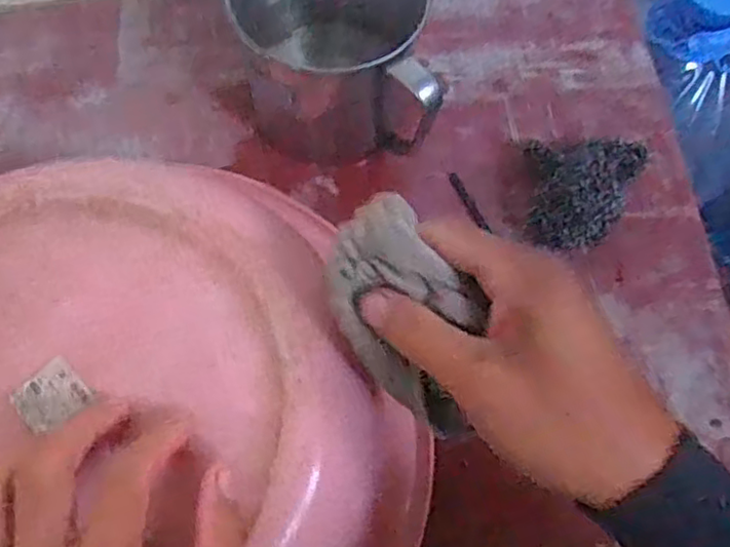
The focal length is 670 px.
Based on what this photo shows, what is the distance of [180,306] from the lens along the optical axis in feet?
1.054

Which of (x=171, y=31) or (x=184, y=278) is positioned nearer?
(x=184, y=278)

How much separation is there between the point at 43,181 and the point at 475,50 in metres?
0.343

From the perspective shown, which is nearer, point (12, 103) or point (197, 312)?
point (197, 312)

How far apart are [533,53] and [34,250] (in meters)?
0.396

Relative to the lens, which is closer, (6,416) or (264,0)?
(6,416)

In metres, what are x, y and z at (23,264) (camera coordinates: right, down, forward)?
(-0.169, -0.005, 0.320)

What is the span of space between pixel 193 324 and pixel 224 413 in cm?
4.6

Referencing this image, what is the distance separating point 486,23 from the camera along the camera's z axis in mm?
540

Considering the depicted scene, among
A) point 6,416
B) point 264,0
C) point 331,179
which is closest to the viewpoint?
point 6,416

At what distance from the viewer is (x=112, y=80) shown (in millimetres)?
511

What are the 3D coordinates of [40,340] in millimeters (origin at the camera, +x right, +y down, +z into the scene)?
(-157, 32, 313)

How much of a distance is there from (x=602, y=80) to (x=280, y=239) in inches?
12.35

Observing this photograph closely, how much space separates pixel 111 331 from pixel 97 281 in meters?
0.027

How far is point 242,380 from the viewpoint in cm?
30.8

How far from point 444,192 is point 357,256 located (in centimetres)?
20.4

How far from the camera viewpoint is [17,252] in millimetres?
321

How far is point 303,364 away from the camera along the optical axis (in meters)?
0.308

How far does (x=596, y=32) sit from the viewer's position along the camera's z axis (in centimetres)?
53.3

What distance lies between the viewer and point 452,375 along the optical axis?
0.268 m

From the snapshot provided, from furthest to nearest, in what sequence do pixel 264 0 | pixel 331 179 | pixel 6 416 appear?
pixel 331 179, pixel 264 0, pixel 6 416

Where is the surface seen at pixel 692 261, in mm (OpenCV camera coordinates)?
(226, -9, 475)

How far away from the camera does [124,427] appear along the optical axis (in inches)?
11.09
